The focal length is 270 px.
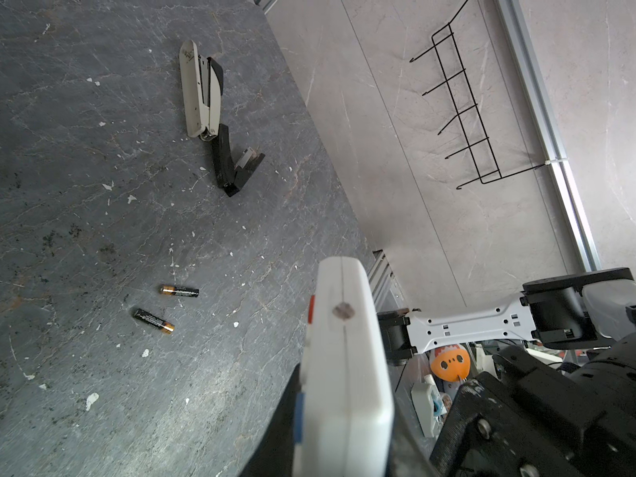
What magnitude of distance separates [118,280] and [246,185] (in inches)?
9.22

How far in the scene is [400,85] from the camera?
0.634 meters

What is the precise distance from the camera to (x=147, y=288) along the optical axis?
0.332m

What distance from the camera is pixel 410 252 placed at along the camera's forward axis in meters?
0.793

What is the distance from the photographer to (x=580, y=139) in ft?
1.656

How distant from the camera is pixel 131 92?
0.373 m

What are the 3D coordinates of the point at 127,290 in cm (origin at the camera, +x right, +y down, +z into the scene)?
(-20.9, 5.3, 31.8)

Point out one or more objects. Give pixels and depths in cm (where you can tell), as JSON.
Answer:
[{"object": "white remote control", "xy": [345, 330]}, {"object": "grey-and-black stapler", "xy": [201, 91], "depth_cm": 42.4}]

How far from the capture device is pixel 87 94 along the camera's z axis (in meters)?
0.334

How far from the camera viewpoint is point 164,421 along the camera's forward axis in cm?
31.4

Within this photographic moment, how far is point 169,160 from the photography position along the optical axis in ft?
1.275

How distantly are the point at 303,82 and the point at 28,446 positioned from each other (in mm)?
786

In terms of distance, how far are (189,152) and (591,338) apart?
623mm

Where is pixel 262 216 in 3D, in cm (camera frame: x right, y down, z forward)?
(-9.8, -3.9, 49.5)

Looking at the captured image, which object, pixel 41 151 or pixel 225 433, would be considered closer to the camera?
pixel 41 151

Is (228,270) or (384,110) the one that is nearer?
(228,270)

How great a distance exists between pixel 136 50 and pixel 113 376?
39.6 cm
